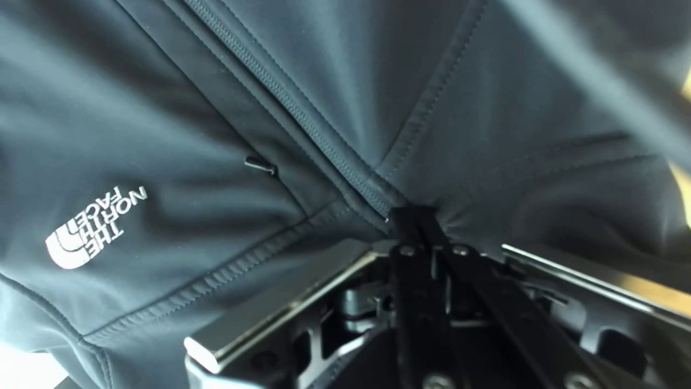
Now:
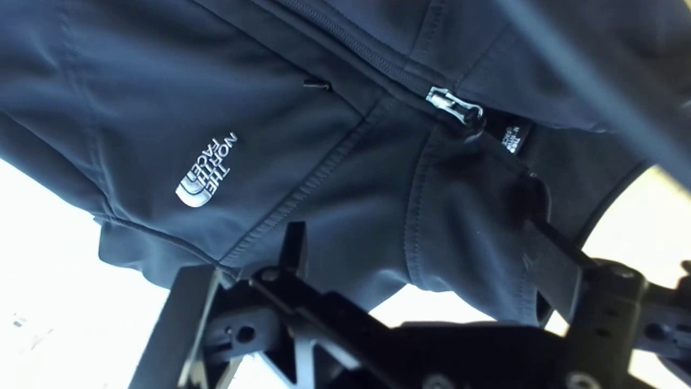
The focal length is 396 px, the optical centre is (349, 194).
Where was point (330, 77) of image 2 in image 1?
[278, 162]
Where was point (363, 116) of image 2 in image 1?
[307, 215]
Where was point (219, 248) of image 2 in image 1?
[88, 322]
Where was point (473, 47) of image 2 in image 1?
[449, 180]
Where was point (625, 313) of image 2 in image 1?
on the gripper
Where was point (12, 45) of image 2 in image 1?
out of view
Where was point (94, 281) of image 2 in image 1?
out of view
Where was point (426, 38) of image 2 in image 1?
[400, 153]
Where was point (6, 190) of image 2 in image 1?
out of view
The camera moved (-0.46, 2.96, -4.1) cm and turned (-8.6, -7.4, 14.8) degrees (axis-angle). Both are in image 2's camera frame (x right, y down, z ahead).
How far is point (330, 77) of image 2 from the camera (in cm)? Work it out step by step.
In image 1: (278, 162)
Lens distortion: small
Without the rotation = (278, 162) rotated by (8.6, 7.4, -14.8) degrees = (315, 116)
Disparity in y = 116 - 77 = 39 px
Pixels from centre = 116 - 194 = -78 px
Depth = (focal length × move down - pixels from centre × move ahead) / disparity = (396 × 2.96 - (-78) × (-4.1)) / 39 = (1172.16 - 319.8) / 39 = 852.36 / 39 = 21.9 cm
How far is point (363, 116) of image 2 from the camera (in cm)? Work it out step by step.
In image 1: (307, 215)
Lens distortion: small
Without the rotation = (307, 215) rotated by (8.6, 7.4, -14.8) degrees = (357, 159)
Disparity in y = 159 - 116 = 43 px
Pixels from centre = 159 - 194 = -35 px
Depth = (focal length × move down - pixels from centre × move ahead) / disparity = (396 × 2.96 - (-35) × (-4.1)) / 43 = (1172.16 - 143.5) / 43 = 1028.66 / 43 = 23.9 cm
